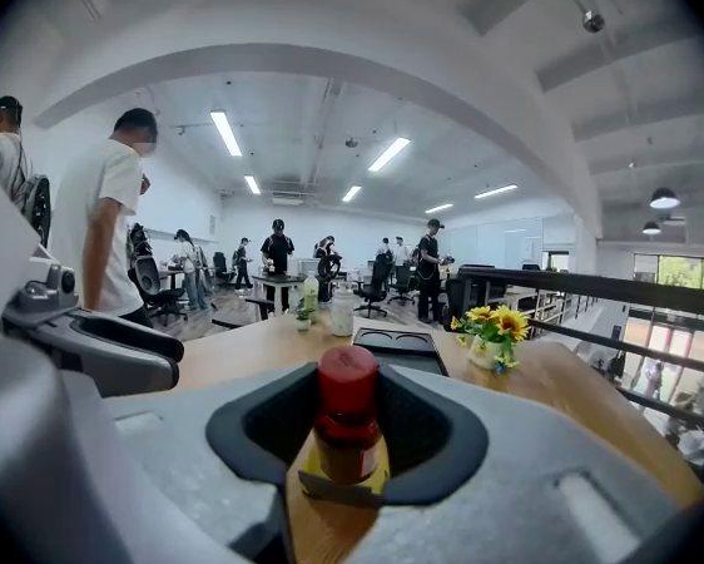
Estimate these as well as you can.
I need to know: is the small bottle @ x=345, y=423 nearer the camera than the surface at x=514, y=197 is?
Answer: Yes
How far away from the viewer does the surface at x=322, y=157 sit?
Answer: About 3.95 m
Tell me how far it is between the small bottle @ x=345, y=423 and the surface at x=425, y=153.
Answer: About 4.78 m
